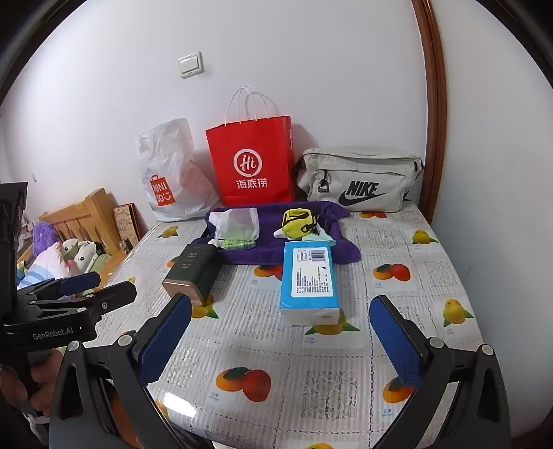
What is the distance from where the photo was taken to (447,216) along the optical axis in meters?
0.559

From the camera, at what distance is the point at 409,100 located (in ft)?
1.649

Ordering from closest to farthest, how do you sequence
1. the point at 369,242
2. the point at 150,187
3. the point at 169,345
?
the point at 169,345, the point at 369,242, the point at 150,187

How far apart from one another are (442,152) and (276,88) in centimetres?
58.7

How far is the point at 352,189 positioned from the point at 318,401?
50.7cm

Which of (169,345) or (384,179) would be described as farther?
(384,179)

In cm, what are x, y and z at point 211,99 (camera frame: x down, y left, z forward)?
(-45.4, 23.4, 58.2)

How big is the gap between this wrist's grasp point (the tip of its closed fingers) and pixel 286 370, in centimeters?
21.6

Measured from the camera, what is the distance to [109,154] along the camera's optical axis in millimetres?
711

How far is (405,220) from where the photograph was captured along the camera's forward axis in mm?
538

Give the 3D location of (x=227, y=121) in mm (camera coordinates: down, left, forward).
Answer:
(-380, 180, 625)

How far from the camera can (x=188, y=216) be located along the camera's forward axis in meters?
0.638

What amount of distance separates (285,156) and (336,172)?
14.7 cm

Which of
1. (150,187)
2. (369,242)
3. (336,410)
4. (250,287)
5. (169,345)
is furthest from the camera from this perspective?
(150,187)

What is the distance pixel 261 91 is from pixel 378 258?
0.589 meters

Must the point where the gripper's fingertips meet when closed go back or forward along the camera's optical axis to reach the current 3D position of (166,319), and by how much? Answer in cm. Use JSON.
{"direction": "back", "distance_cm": 4.7}

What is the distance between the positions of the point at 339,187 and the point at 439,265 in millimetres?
334

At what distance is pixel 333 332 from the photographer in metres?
0.311

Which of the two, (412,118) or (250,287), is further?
(412,118)

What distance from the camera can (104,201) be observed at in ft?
2.630

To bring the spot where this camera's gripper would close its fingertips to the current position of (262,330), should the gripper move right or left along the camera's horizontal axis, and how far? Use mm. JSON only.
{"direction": "left", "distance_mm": 32}

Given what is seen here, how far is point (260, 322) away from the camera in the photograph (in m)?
0.345

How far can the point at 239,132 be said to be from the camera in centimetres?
53.2

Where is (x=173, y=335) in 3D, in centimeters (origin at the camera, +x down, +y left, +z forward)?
(4.9, 5.2, 8.5)

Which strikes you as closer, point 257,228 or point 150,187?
point 257,228

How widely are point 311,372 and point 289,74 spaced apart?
742mm

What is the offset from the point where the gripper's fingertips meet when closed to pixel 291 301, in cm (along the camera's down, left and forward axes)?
(6.3, -1.5, 18.0)
